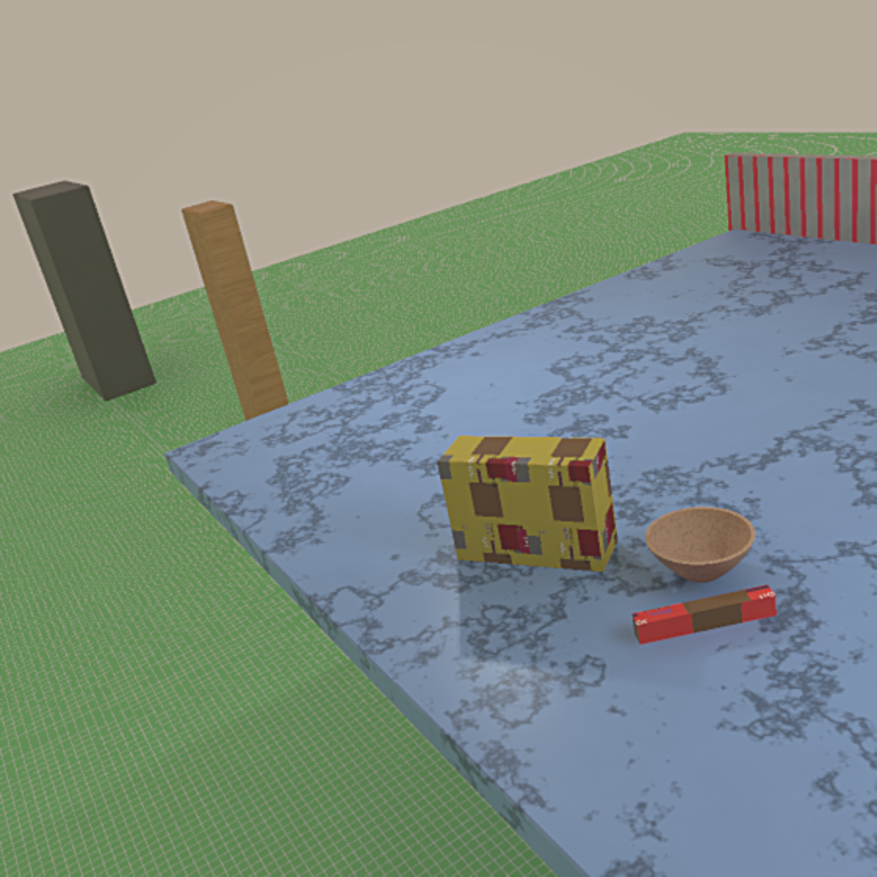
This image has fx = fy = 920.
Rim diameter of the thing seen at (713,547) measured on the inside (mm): 78
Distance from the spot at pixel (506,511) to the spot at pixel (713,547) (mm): 172
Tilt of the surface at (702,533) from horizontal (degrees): 52
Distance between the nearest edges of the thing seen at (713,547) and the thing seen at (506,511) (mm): 36
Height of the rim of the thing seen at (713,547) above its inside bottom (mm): 29
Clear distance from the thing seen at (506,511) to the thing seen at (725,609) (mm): 85
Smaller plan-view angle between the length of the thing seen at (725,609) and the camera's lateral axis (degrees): 5
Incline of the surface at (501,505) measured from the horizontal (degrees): 90
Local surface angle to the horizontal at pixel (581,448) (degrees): 0
